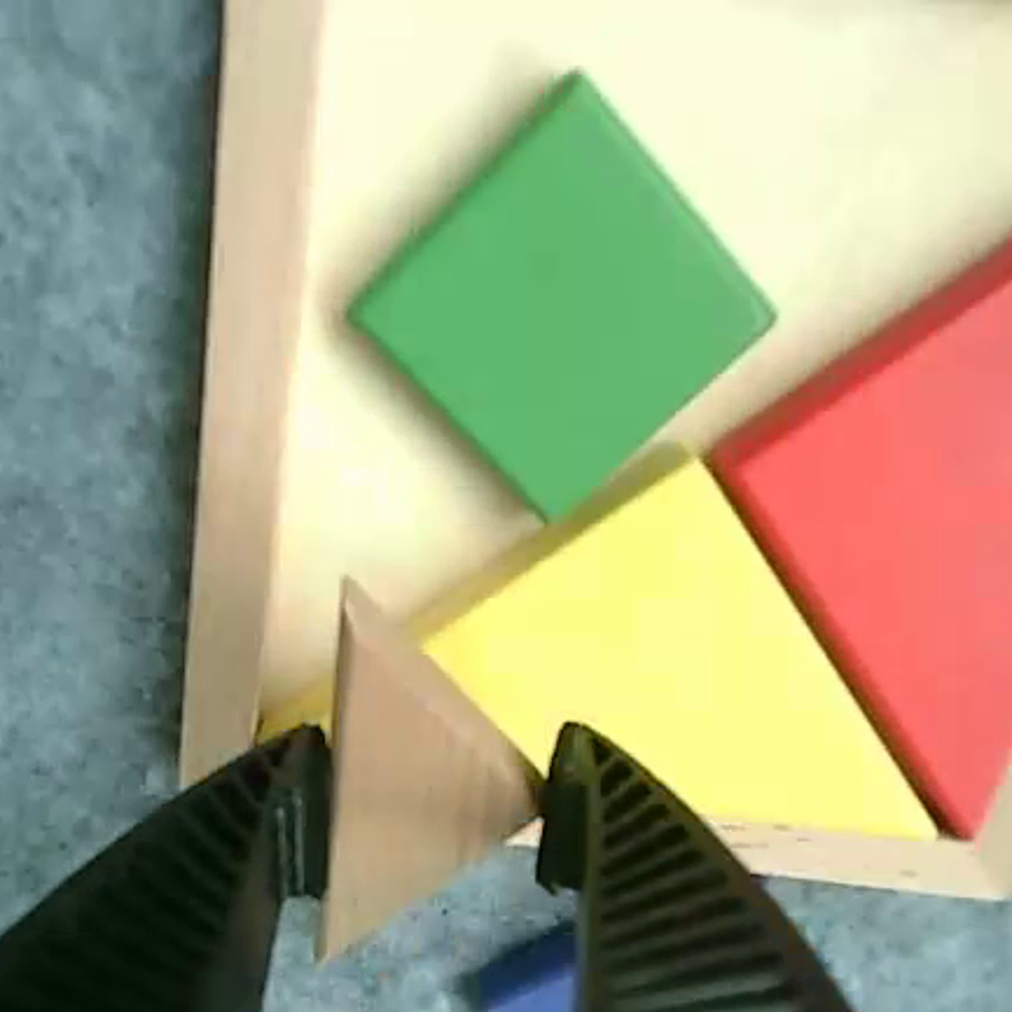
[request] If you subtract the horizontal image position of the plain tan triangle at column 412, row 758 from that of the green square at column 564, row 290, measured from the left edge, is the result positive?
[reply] yes
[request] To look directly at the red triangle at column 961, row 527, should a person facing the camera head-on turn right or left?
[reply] left
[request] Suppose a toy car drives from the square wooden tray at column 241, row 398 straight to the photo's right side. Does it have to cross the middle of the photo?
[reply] yes
